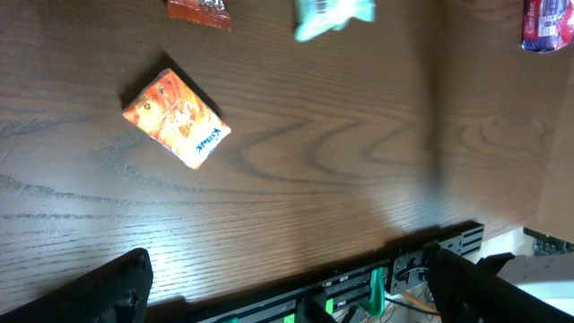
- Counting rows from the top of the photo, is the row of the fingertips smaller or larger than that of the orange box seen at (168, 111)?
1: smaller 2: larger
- 2: larger
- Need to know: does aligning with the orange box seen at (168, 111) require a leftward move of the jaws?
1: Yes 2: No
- 1: Yes
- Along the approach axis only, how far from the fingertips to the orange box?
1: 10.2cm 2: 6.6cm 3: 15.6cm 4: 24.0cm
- 3: 15.6cm
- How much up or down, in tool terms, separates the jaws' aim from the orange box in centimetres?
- 0.6cm up
